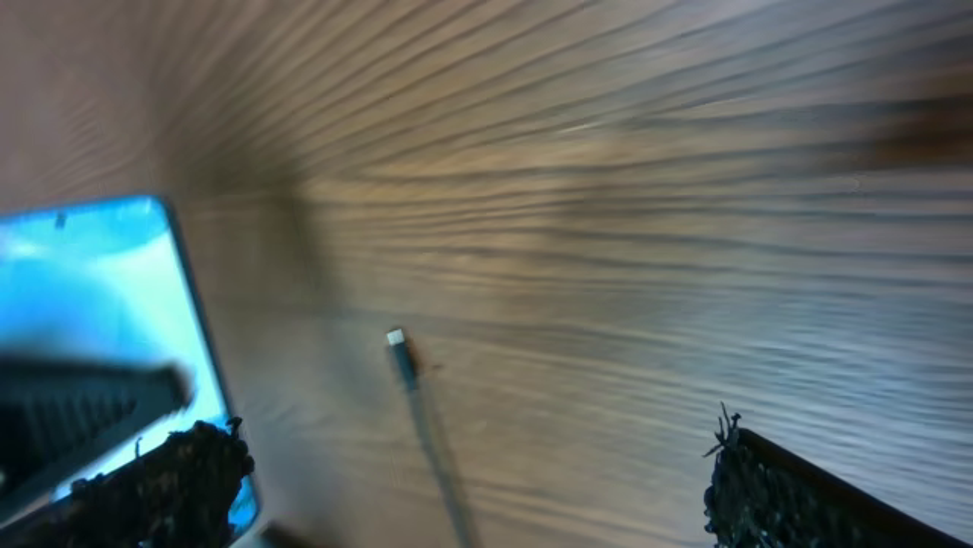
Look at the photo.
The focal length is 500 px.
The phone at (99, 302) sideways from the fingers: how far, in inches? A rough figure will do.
Approximately 6 in to the left.
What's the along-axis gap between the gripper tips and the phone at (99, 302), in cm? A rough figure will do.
10 cm.
